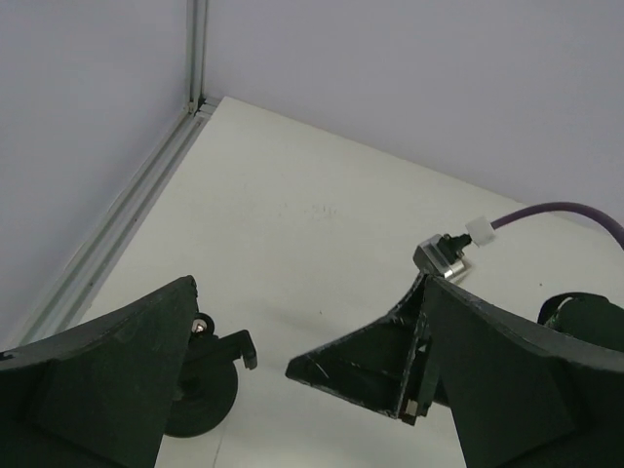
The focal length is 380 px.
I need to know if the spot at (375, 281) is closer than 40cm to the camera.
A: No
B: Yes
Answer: A: No
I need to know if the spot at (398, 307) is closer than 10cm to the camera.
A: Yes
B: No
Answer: B: No
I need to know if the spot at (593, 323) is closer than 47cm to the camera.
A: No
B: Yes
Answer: B: Yes
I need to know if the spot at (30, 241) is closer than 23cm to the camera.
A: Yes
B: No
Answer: B: No
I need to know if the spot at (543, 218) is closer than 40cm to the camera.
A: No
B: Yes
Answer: A: No
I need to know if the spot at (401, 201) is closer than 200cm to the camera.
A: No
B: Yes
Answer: B: Yes
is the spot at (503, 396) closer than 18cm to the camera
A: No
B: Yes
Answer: B: Yes
